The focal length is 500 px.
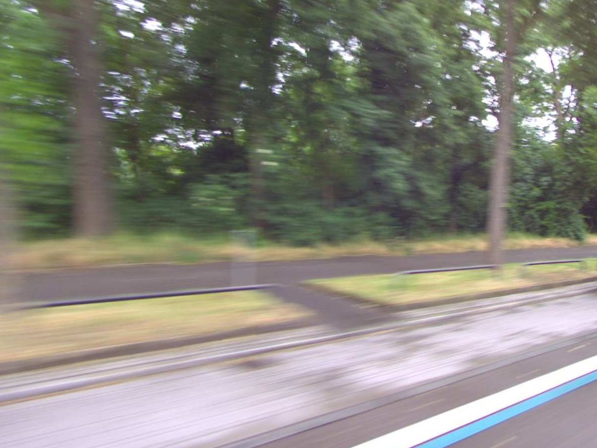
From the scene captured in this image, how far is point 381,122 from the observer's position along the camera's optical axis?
15.0 meters

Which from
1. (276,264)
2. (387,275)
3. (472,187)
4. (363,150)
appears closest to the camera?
(387,275)

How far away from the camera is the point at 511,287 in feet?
30.4

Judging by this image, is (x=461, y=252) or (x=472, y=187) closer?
(x=461, y=252)

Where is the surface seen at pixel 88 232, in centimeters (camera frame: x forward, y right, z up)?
(1190, -470, -18)

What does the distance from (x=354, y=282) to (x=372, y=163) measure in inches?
302

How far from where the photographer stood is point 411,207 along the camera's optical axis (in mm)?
16971

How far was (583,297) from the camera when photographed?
9.23 m

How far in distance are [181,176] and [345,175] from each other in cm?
756

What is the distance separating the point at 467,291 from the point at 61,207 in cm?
1130

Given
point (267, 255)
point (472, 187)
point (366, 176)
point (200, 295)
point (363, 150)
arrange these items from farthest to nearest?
point (472, 187) → point (366, 176) → point (363, 150) → point (267, 255) → point (200, 295)

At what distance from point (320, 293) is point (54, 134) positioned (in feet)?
39.8

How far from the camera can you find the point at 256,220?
47.8ft

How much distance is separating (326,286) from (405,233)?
29.2ft

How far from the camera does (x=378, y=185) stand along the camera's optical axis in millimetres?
16180

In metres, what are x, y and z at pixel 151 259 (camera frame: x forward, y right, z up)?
(11.36, -3.18, -0.75)

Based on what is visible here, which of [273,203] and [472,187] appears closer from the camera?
[273,203]

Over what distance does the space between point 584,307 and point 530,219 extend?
638 inches

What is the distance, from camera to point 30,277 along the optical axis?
9397mm

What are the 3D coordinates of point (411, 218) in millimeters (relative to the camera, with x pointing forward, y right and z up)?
(16901, 3946, 197)

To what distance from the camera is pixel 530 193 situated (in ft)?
79.6

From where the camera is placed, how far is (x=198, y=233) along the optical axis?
1462 centimetres
